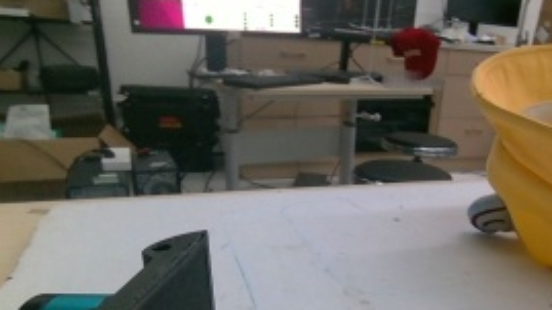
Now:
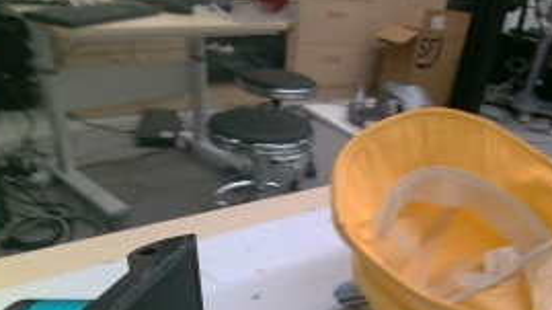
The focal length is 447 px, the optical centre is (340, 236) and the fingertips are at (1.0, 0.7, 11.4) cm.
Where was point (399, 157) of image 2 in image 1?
[534, 83]
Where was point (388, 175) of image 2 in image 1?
[524, 96]
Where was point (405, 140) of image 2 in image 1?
[540, 70]
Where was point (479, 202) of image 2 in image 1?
out of view
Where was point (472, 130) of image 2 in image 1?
out of view
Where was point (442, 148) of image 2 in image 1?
out of view
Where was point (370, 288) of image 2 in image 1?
[504, 173]
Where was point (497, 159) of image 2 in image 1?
out of view
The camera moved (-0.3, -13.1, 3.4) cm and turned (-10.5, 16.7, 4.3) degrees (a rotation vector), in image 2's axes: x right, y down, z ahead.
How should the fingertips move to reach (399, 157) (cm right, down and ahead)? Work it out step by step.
Same point in image 1: (534, 83)
Lens distortion: small
With the camera's turn undone = (534, 83) rotated by (10.5, -16.7, -4.3) degrees = (388, -10)
Parallax in y = -10 − 157 = -167 px
Pixels from centre = -10 − 236 = -246 px
Depth = (focal length × move down − pixels from centre × move ahead) / parallax = (447 × (-13.1) − (-246) × 3.4) / (-167) = (-5855.7 − (-836.4)) / (-167) = -5019.3 / (-167) = 30.1 cm
Right of the camera = (x − centre x) × depth / focal length = (399 − 340) × 30.1 / 447 = 4.0 cm
Down from the camera = (y − centre y) × depth / focal length = (157 − 236) × 30.1 / 447 = -5.3 cm
Offset = (right, down, depth) − fingertips = (4.0, -5.3, 30.1) − (1.0, 0.7, 11.4) = (3.0, -6.0, 18.7) cm
Between the fingers? no
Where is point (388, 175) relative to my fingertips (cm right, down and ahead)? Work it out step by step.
Same point in image 1: (524, 96)
Lens distortion: small
With the camera's turn undone = (524, 96) rotated by (10.5, -16.7, -4.3) degrees = (379, 4)
Parallax in y = 4 − 175 = -171 px
Pixels from centre = 4 − 236 = -232 px
Depth = (focal length × move down − pixels from centre × move ahead) / parallax = (447 × (-13.1) − (-232) × 3.4) / (-171) = (-5855.7 − (-788.8)) / (-171) = -5066.9 / (-171) = 29.6 cm
Right of the camera = (x − centre x) × depth / focal length = (388 − 340) × 29.6 / 447 = 3.2 cm
Down from the camera = (y − centre y) × depth / focal length = (175 − 236) × 29.6 / 447 = -4.0 cm
Offset = (right, down, depth) − fingertips = (3.2, -4.0, 29.6) − (1.0, 0.7, 11.4) = (2.2, -4.7, 18.2) cm
Between the fingers? no
